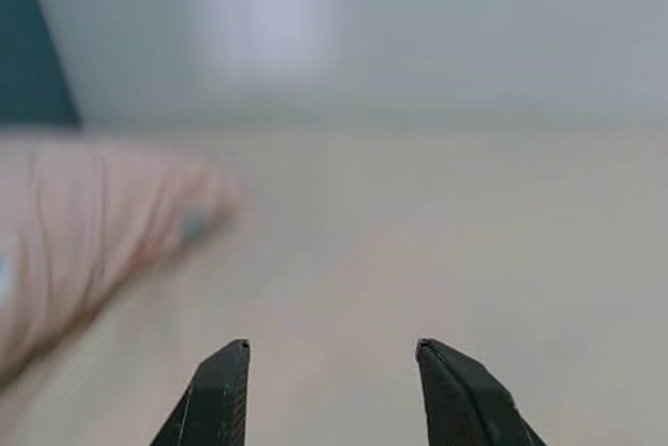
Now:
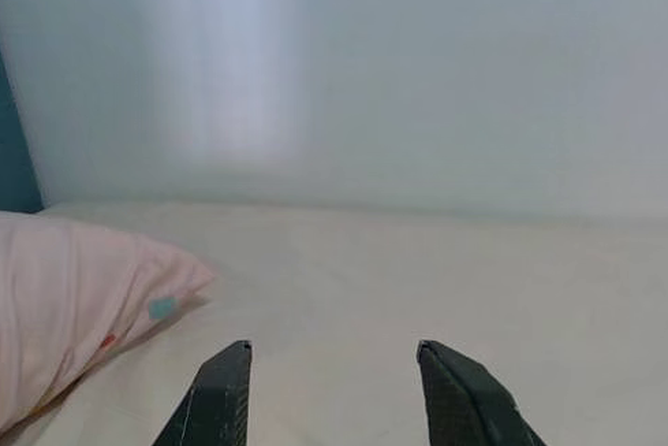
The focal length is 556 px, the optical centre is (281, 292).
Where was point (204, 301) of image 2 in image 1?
[234, 220]
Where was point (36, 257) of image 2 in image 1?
[60, 173]
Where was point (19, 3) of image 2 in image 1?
out of view
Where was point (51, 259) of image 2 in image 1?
[75, 174]
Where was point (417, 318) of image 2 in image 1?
[457, 221]
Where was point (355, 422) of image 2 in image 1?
[386, 324]
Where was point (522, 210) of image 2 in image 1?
[582, 106]
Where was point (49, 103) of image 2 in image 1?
[80, 31]
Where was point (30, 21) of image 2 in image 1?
out of view
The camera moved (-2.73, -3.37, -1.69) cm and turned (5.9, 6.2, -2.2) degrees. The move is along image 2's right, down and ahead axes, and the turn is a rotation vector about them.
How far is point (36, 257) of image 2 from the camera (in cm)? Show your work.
Same point in image 1: (60, 173)
Lens distortion: small
Without the rotation = (60, 173) rotated by (-5.9, -6.2, 2.2) degrees = (-4, 218)
Parallax in x = -4 − 36 = -40 px
Pixels from centre = -4 − 281 = -285 px
Depth = (focal length × move right − pixels from centre × move ahead) / parallax = (556 × (-2.73) − (-285) × (-1.69)) / (-40) = (-1517.88 − 481.65) / (-40) = -1999.53 / (-40) = 50.0 cm
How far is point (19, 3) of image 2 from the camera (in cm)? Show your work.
Same point in image 1: out of view, so can't triangulate
Estimated depth ≈ 88.7 cm
